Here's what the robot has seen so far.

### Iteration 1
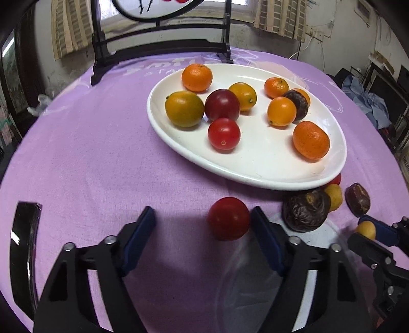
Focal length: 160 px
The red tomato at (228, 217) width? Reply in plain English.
I'd estimate 1.1 in.

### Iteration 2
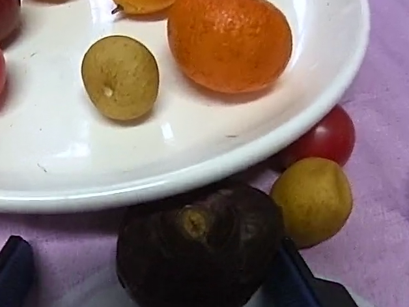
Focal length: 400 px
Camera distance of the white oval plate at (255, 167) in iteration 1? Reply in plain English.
The white oval plate at (255, 167) in iteration 1 sits about 5.4 in away.
